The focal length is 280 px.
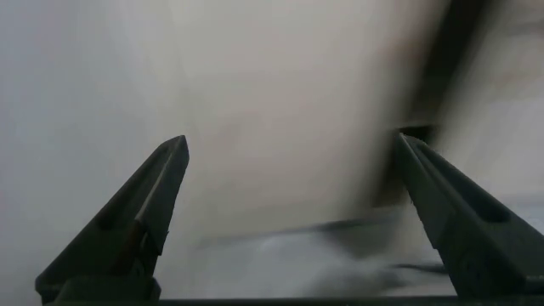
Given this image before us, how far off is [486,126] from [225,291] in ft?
2.18

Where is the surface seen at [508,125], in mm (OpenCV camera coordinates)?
(425, -57, 492)

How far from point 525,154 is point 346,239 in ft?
1.50

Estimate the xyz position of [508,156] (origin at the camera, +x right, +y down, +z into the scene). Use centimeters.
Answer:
(46.9, -0.1, 54.4)

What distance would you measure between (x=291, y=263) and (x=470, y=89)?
0.57m

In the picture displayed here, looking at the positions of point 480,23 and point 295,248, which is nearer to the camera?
point 480,23

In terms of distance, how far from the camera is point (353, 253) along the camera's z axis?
2.531 ft

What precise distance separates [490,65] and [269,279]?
2.101ft

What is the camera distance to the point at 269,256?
0.76 metres

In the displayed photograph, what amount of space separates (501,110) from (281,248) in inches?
23.01

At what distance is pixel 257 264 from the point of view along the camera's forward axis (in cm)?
73.9

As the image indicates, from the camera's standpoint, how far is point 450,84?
1.447 feet

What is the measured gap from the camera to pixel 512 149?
0.53 metres

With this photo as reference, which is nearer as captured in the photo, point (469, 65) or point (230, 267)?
point (469, 65)

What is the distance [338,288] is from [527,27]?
2.088ft

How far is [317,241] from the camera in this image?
79.6cm

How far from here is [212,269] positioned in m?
0.72

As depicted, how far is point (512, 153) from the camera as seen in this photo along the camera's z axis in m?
0.54

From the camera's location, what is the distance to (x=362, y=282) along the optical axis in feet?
2.35

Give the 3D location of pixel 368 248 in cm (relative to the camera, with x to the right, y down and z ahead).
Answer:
(27.3, 26.0, 78.5)

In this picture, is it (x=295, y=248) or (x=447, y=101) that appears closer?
(x=447, y=101)
